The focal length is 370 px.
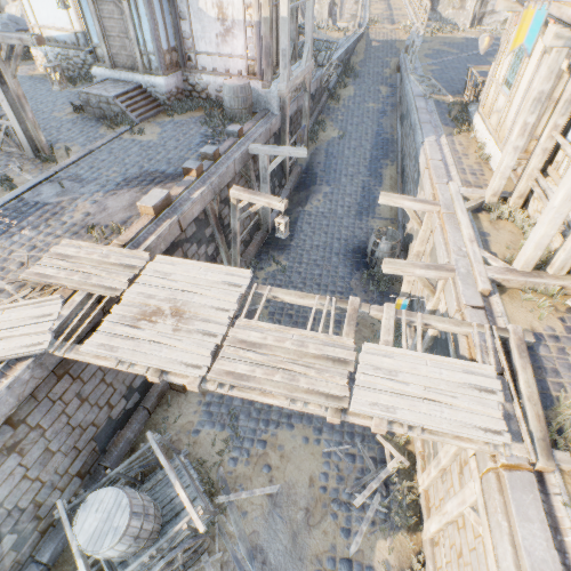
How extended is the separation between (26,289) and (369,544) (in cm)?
813

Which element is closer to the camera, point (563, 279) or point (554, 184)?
point (563, 279)

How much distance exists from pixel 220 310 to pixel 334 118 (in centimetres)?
1592

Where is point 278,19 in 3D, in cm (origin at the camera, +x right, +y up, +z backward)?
(-25, 916, -1355)

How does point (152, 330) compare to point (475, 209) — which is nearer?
point (152, 330)

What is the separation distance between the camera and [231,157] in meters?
11.2

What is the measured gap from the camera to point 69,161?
35.5 feet

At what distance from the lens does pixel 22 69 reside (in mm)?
17896

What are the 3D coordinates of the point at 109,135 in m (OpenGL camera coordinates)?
(-5.65, 4.75, -12.21)

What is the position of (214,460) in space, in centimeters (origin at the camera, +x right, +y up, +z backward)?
(-157, -387, -775)

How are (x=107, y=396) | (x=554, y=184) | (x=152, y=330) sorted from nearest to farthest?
(x=152, y=330) → (x=107, y=396) → (x=554, y=184)

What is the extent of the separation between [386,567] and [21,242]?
32.5 feet

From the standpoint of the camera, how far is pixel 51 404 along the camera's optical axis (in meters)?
6.31

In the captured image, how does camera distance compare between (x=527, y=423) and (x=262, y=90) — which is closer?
(x=527, y=423)

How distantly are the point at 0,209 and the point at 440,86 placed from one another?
16.5 meters

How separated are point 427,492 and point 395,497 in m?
0.63

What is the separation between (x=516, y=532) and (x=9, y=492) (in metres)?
7.34

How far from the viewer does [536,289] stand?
700 cm

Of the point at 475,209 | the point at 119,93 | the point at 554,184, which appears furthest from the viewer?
the point at 119,93

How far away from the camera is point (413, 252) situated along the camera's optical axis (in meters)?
10.1

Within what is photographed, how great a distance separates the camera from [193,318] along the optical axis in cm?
614

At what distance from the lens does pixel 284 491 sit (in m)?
7.28

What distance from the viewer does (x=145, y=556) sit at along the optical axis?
510 centimetres
